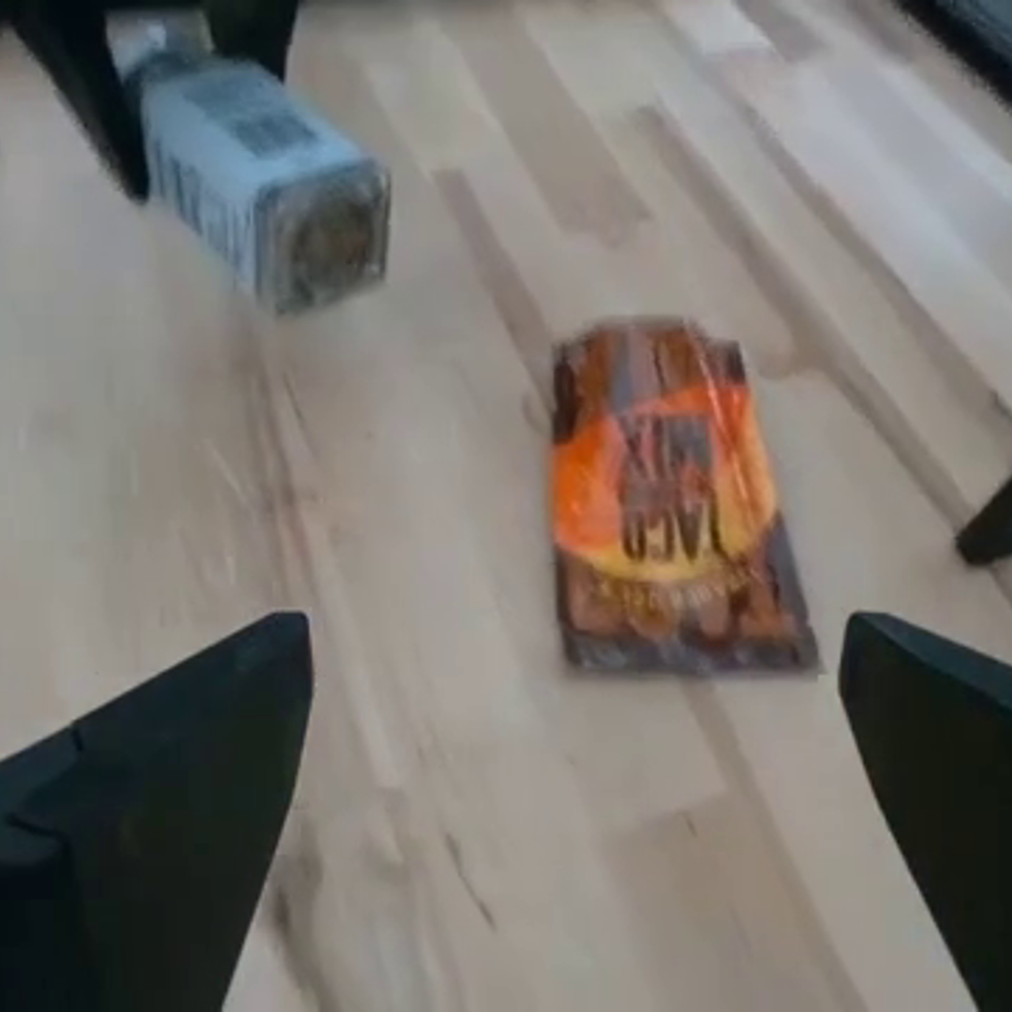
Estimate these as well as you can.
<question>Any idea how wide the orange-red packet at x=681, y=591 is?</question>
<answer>76 mm</answer>
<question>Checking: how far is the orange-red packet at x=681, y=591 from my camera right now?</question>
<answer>291 mm</answer>
